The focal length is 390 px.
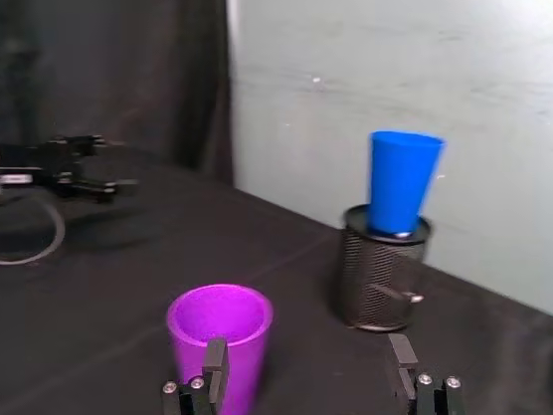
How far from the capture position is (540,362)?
1.111ft

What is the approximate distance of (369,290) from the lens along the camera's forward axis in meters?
0.353

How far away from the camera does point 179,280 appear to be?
1.403ft

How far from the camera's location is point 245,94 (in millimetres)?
1059

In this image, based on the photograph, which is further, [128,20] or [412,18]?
[128,20]

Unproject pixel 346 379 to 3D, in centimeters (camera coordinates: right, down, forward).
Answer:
(5.6, 13.8, 30.8)

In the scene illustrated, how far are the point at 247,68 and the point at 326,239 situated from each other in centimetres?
65.0

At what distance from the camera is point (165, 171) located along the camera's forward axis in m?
0.784

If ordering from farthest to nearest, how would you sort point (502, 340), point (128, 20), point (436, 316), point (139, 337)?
point (128, 20) > point (436, 316) > point (502, 340) > point (139, 337)

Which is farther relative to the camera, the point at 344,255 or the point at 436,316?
the point at 436,316

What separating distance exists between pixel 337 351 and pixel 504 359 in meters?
0.150

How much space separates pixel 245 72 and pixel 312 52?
0.235 m

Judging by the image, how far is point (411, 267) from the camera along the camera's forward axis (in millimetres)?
343

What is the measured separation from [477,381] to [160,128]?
851 millimetres

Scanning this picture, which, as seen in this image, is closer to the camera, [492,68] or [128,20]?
[492,68]

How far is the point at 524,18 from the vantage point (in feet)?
1.911

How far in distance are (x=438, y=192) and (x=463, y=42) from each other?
26.0cm

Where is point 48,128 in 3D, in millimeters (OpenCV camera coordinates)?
(-479, -165, 824)

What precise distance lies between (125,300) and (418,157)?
0.995ft

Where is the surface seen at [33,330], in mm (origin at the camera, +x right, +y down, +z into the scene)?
(-212, 108, 336)

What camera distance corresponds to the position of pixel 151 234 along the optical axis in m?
0.528

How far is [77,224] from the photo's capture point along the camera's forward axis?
0.538 m

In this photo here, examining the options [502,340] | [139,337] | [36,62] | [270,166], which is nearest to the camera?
[139,337]
